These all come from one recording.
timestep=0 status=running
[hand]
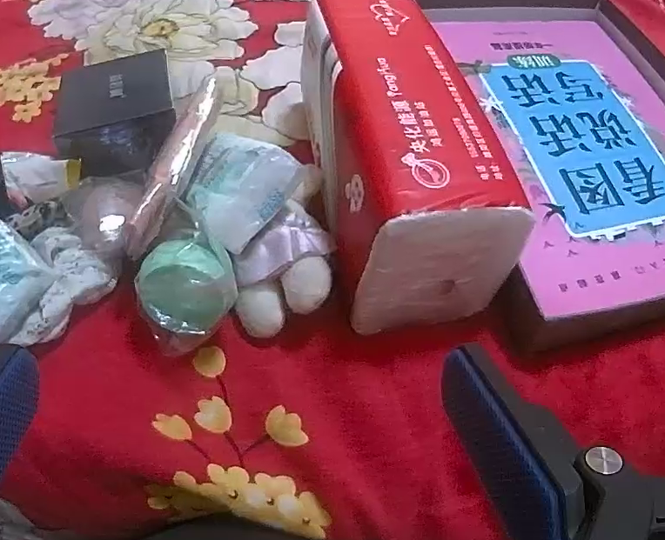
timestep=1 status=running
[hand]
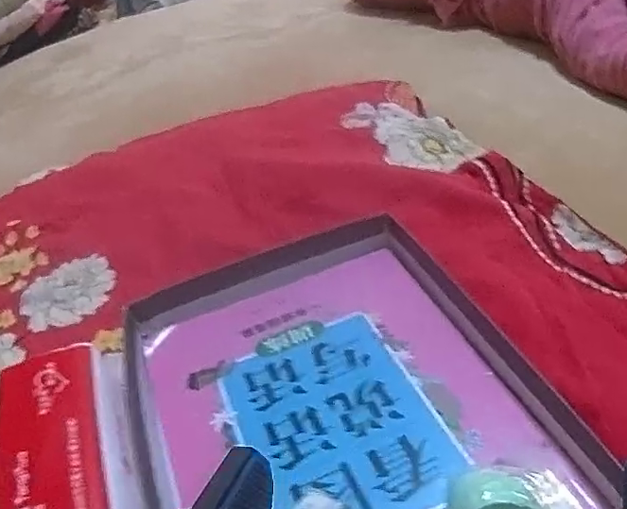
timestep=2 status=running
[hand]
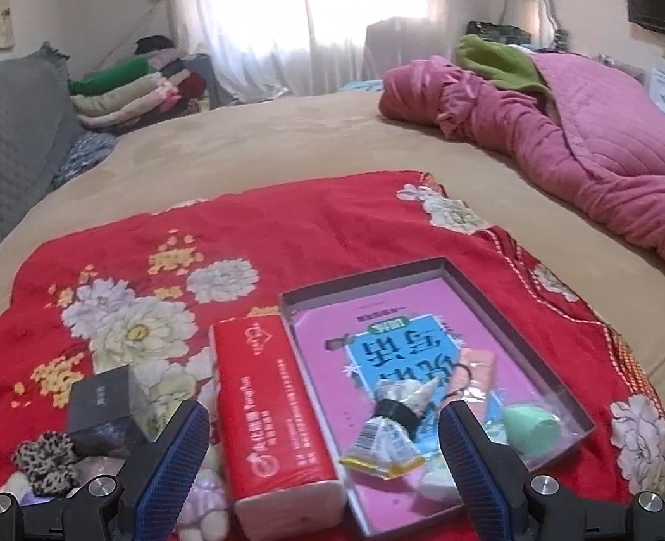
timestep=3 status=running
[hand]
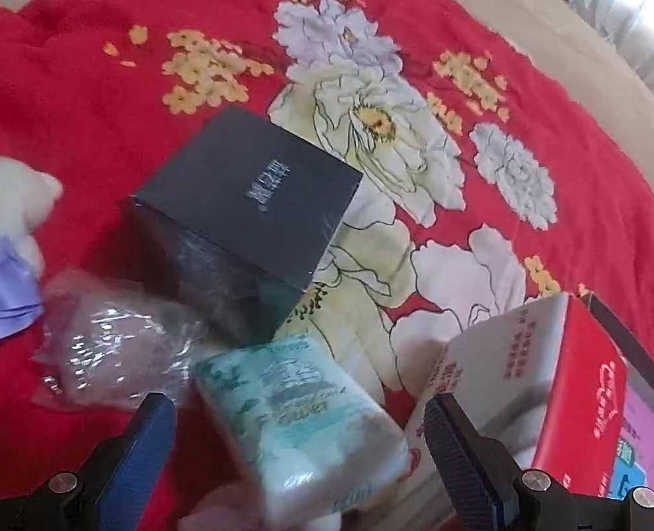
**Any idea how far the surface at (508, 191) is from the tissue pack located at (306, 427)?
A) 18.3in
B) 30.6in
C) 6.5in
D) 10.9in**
D)

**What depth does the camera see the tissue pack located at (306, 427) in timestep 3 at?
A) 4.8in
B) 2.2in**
A)

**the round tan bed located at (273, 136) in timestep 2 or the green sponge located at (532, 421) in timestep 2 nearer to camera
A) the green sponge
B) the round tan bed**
A)

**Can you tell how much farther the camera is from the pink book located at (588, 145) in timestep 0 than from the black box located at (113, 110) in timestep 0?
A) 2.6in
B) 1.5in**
A)

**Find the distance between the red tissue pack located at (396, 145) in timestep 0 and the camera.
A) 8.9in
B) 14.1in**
A)

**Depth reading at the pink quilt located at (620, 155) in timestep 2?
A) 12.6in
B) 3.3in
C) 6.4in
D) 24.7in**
D)

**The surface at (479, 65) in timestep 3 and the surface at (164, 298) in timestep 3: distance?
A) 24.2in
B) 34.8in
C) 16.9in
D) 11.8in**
C)

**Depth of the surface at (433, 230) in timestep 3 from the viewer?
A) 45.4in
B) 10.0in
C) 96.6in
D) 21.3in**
B)

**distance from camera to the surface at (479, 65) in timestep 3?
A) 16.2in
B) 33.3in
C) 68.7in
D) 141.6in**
A)

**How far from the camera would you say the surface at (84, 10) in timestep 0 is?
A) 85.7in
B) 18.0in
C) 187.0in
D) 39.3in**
B)

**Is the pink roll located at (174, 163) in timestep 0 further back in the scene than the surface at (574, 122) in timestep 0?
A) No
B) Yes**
A)

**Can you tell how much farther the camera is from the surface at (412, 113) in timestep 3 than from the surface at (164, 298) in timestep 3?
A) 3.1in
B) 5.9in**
B)

